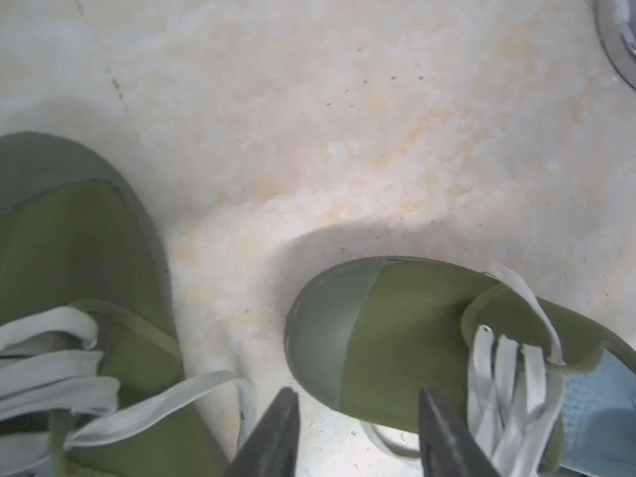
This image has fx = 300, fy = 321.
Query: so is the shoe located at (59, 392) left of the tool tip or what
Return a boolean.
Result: true
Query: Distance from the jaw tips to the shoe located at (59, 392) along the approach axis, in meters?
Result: 0.009
